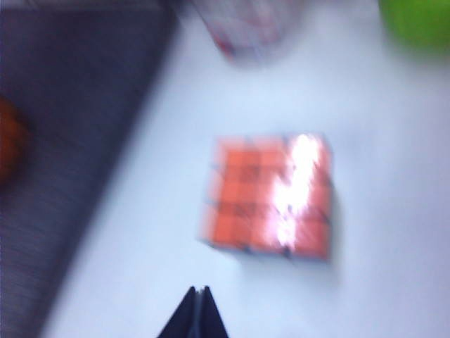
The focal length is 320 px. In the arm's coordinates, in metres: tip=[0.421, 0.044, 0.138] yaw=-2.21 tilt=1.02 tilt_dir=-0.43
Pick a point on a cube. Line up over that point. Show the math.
Cube: at (271, 197)
Spot straight below the gripper: (271, 306)
Offset right in the image ~ 0.013 m
Offset up in the image ~ 0.046 m
Image right, in the arm's axes = (cos(yaw), sin(yaw)) = (cos(-2.21), sin(-2.21)) = (-0.597, -0.803)
Image up, in the arm's axes = (-sin(yaw), cos(yaw)) = (0.803, -0.597)
Move = offset right * image right + offset up * image up = 0.013 * (-0.597, -0.803) + 0.046 * (0.803, -0.597) = (0.029, -0.038) m
Goal = tip + move = (0.421, 0.044) + (0.029, -0.038) = (0.450, 0.006) m
Length of the move = sqrt(0.029**2 + (-0.038)**2) = 0.048 m
Lined up to begin with (within 0.02 m)? 0.048 >= 0.02, so no
